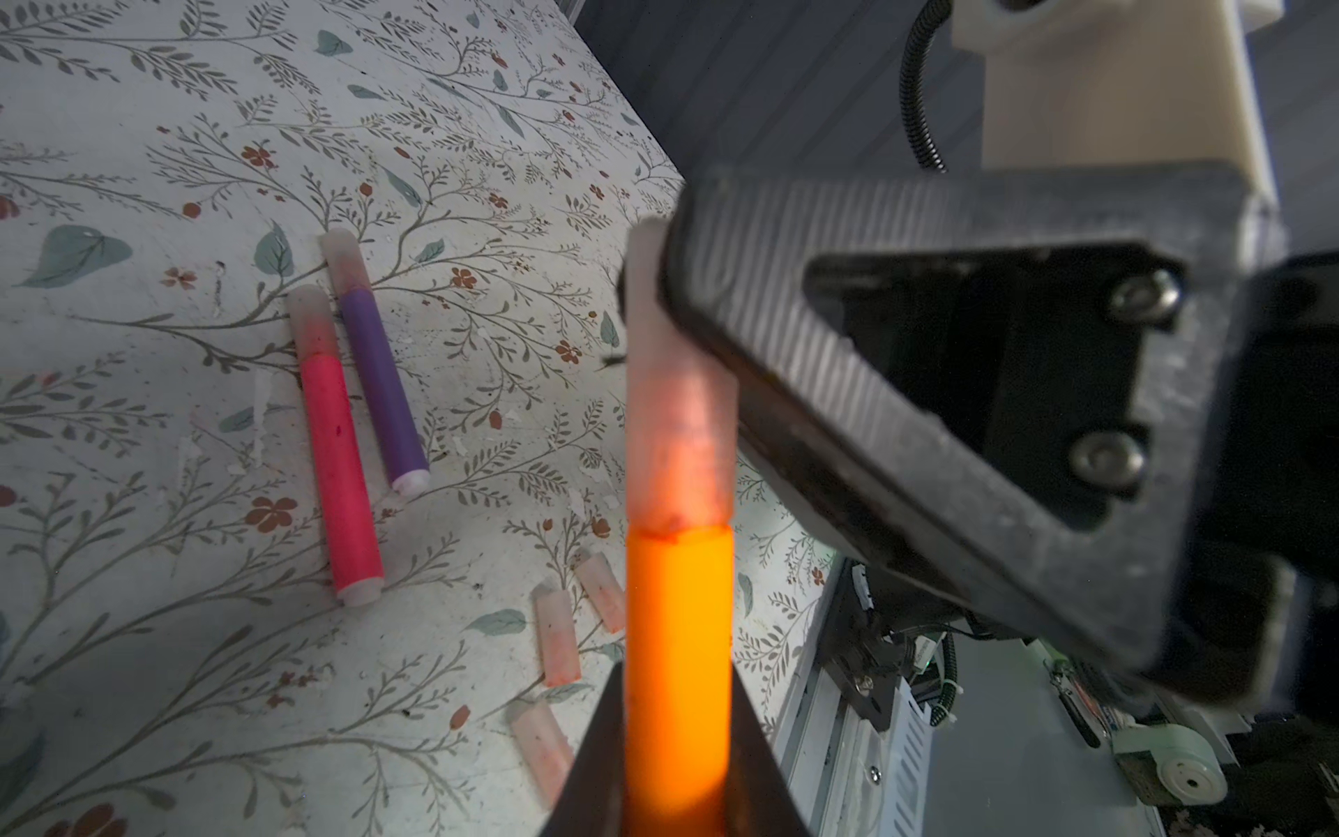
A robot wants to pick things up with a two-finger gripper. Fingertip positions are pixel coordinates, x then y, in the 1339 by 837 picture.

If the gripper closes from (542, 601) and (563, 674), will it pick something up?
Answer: No

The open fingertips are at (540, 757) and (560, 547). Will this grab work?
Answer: No

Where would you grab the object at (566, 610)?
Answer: [[515, 647], [586, 635]]

